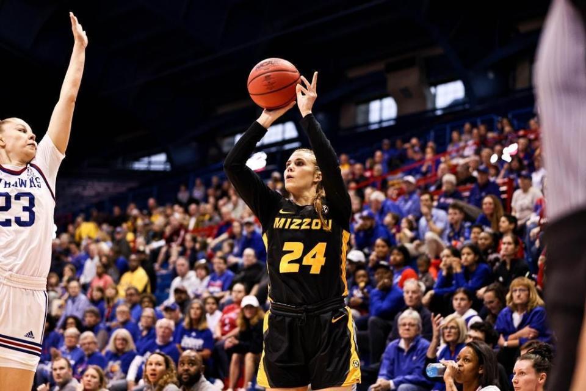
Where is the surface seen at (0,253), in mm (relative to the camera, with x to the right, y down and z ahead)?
(-1490, 294, 3762)

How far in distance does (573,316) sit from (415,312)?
6192 millimetres

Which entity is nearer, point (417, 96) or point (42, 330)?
point (42, 330)

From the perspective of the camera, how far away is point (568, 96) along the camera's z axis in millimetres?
1302

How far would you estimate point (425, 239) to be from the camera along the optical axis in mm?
9727

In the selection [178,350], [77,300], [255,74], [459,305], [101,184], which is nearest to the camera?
[255,74]

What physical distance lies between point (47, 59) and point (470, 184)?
13.4 m

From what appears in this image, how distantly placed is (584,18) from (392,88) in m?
19.9

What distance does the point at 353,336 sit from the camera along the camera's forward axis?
4059 mm

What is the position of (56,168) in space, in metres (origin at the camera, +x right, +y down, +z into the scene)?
(-1.34, -0.15, 4.18)

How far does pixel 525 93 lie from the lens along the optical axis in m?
18.2

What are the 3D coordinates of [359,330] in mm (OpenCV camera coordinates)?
(780, 1571, 8625)

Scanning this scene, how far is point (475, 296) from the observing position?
7.88m

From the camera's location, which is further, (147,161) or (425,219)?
(147,161)

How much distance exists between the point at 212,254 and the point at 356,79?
9.98 meters

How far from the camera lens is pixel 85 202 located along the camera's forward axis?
25.6m

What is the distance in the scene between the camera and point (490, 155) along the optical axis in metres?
12.0

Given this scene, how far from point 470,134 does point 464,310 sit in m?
7.88

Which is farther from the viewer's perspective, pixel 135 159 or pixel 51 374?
pixel 135 159

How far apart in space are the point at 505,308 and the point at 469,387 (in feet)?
6.08

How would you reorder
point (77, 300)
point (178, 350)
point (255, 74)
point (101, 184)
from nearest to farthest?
1. point (255, 74)
2. point (178, 350)
3. point (77, 300)
4. point (101, 184)

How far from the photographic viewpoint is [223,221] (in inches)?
611

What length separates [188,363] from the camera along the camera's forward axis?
7543 mm
